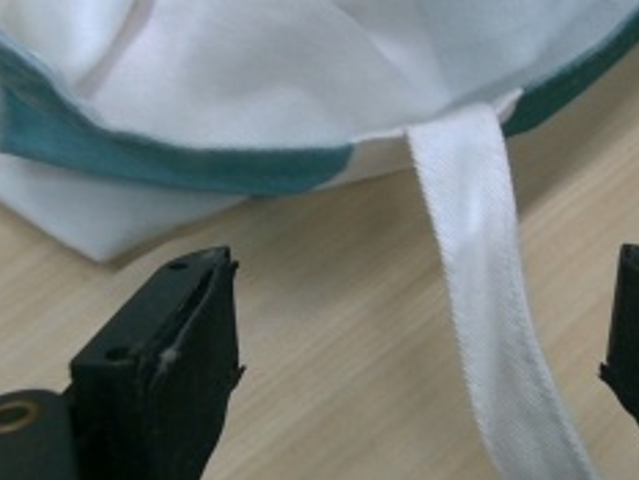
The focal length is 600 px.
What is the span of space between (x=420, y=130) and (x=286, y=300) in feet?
0.234

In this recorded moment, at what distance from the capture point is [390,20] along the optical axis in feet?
0.543

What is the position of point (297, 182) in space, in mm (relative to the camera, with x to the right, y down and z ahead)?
(-5, -15, 154)

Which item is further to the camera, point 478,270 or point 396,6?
point 396,6

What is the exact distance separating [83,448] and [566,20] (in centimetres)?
17.8

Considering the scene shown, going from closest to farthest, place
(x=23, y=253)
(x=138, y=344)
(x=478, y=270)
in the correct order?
(x=138, y=344) < (x=478, y=270) < (x=23, y=253)

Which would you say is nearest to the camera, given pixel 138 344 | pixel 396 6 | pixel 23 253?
pixel 138 344

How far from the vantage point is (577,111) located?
210mm

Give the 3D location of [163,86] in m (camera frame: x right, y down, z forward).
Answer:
(-0.045, -0.044, 0.177)

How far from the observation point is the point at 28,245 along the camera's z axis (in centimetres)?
18.6

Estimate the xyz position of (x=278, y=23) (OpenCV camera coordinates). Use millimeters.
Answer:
(-11, -59, 164)

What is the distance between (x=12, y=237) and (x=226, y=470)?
3.72 inches

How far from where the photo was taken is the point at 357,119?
0.566 ft

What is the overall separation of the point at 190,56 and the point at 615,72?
0.156 m

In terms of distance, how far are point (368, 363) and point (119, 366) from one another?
0.116 meters

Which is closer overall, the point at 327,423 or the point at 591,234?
the point at 327,423

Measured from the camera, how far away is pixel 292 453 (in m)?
0.165

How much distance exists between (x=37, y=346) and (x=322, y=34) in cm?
11.8

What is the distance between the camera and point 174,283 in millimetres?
86

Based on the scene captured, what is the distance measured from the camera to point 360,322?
17.9 centimetres

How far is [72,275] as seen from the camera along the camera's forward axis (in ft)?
0.600

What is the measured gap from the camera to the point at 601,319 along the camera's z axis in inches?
7.11

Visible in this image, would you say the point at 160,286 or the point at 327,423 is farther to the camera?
the point at 327,423
